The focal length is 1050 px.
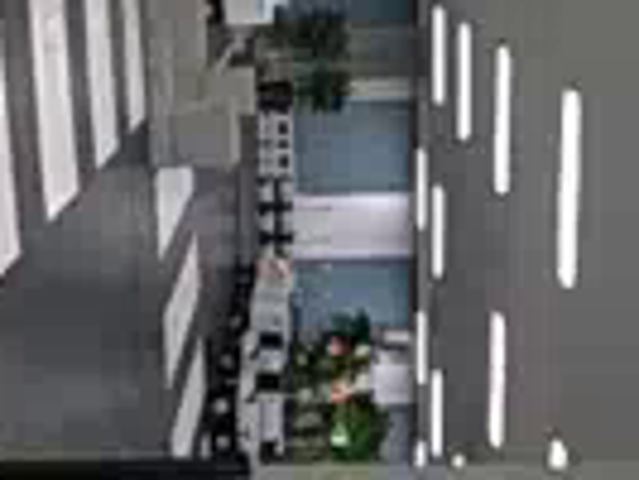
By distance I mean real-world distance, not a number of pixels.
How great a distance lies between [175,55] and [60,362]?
305.6cm

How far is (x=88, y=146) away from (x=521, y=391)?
4.454m

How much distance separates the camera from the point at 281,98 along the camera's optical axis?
498.11 inches

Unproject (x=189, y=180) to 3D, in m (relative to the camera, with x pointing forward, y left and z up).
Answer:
(8.148, 1.023, 0.478)

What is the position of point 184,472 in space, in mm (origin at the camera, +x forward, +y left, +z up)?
(2824, 363, -621)

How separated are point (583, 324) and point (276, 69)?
708.9 cm

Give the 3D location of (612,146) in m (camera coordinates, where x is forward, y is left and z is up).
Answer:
(5.589, -1.551, 0.504)

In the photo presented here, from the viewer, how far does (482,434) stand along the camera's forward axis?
9.522 metres

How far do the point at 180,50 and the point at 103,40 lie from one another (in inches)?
70.28

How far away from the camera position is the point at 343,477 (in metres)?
3.180

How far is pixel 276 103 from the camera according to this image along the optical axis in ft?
41.625

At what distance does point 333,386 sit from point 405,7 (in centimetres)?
474.6

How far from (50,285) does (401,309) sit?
30.766ft

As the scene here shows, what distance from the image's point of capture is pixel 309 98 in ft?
41.492

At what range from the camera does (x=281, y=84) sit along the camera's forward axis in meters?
12.584

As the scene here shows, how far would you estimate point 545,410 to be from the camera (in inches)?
285.14

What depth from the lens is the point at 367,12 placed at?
40.856 ft

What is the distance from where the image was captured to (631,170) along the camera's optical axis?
17.360 feet
